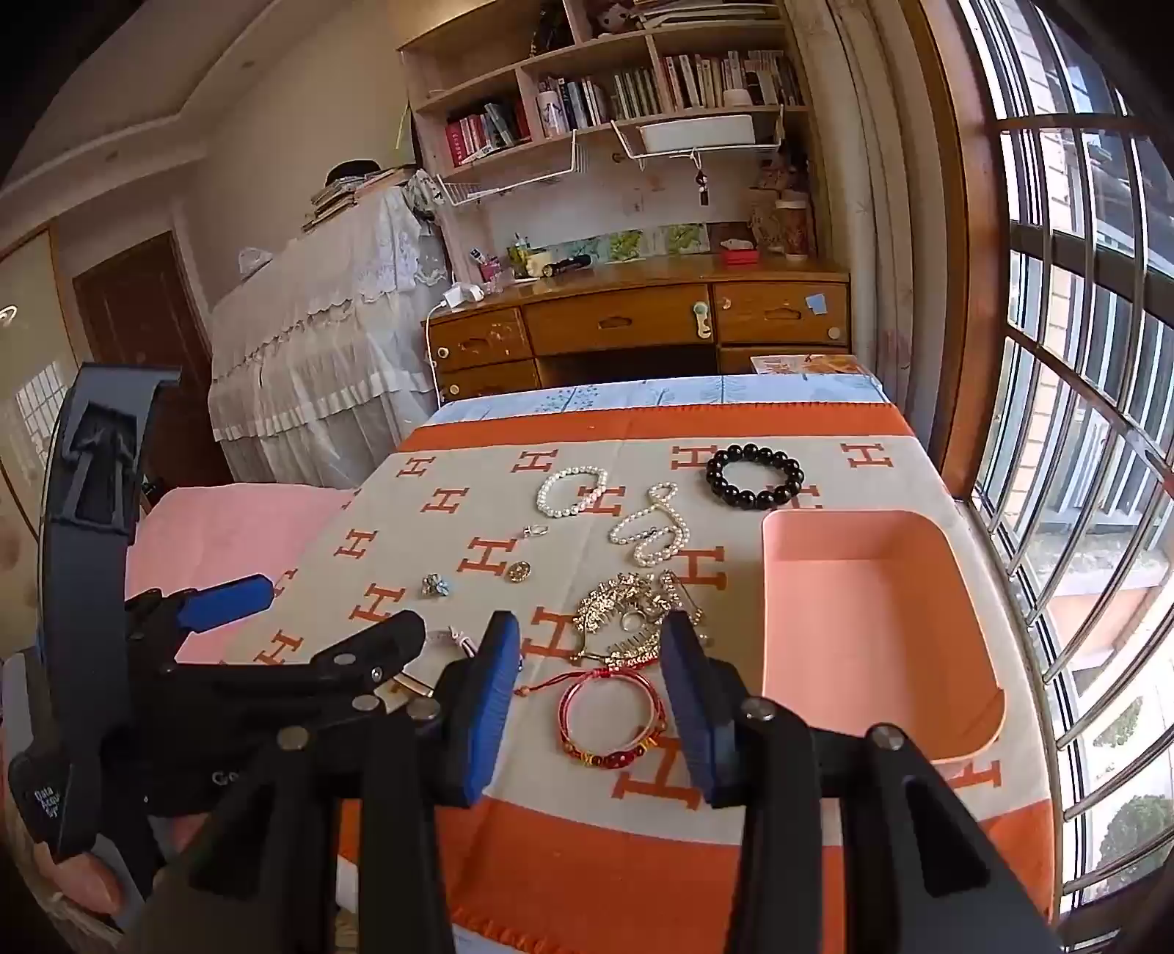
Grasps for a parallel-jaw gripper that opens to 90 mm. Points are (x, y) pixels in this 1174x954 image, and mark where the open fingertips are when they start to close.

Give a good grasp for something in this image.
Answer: [[734, 662], [781, 663]]

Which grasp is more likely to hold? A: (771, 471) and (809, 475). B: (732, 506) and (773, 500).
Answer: A

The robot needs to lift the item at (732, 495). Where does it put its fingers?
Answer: [[690, 473], [748, 487]]

